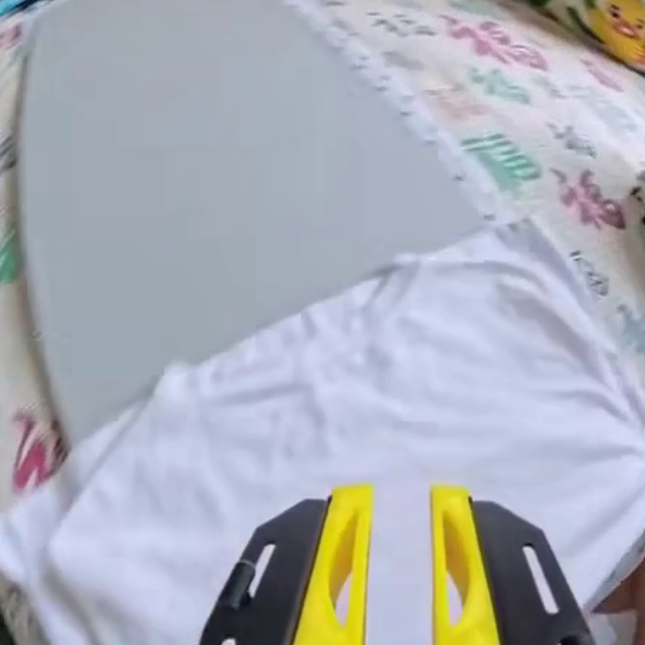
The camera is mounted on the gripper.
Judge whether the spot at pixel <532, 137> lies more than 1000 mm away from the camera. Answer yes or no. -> no
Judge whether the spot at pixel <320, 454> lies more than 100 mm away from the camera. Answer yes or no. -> yes
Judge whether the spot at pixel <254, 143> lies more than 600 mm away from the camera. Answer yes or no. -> no
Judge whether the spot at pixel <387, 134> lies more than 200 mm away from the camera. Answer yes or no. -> yes
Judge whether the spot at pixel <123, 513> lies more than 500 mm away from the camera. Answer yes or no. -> no
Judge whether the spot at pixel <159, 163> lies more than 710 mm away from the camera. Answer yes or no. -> no
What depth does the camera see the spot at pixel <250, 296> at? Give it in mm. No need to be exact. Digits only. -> 357
